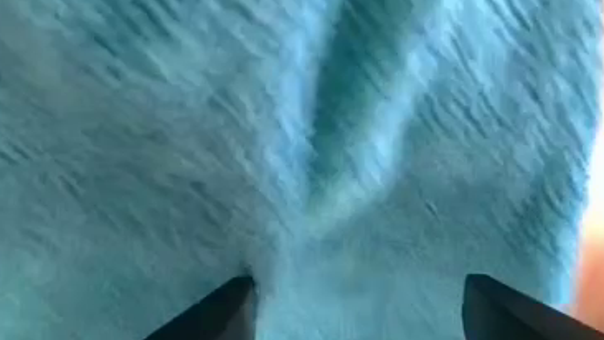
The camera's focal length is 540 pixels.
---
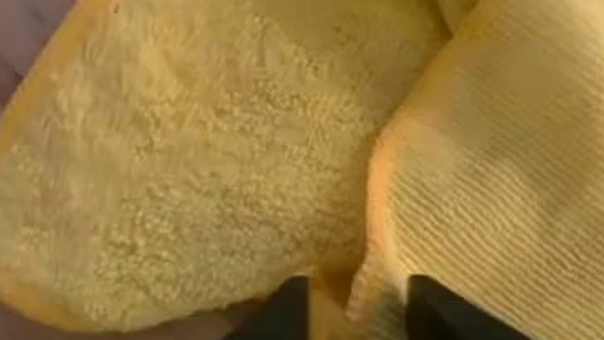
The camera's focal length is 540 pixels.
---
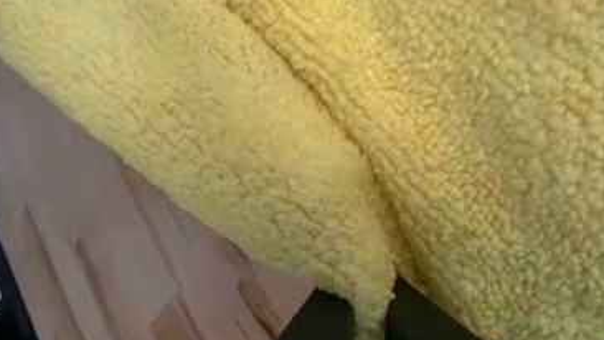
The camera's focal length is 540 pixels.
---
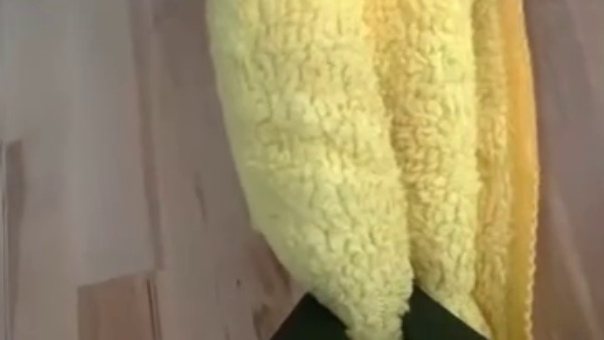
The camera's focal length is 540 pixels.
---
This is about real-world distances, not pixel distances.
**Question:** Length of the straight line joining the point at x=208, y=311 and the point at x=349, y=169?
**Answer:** About 7.3 centimetres.

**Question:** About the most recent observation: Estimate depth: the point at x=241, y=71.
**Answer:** Somewhere near 10.1 centimetres.

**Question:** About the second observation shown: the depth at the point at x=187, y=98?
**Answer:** Around 13.0 centimetres.

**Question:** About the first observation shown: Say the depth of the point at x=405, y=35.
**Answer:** Roughly 10.0 centimetres.

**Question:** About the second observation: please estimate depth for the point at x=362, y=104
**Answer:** 13.6 centimetres or so.

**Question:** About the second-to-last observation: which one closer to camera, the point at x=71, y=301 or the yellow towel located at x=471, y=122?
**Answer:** The yellow towel located at x=471, y=122 is closest.

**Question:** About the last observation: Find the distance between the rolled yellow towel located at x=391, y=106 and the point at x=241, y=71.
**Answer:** 3.0 centimetres or so.

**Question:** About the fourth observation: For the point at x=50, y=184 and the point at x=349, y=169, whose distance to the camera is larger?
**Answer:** Probably the point at x=50, y=184.

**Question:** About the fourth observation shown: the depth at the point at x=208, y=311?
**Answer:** 14.7 centimetres, roughly.

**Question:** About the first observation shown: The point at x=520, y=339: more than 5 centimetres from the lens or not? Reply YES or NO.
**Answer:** YES.

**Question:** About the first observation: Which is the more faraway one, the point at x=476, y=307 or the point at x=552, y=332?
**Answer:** The point at x=476, y=307 is more distant.

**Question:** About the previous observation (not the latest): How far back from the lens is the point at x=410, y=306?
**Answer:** Around 8.7 centimetres.

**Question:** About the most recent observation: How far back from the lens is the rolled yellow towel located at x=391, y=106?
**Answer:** That's 10.6 centimetres.

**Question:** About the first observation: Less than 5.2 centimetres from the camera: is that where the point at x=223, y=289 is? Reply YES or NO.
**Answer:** NO.

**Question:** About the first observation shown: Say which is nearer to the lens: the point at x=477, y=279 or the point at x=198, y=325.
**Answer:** The point at x=198, y=325 is closer.

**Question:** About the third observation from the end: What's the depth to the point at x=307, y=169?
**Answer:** About 13.1 centimetres.

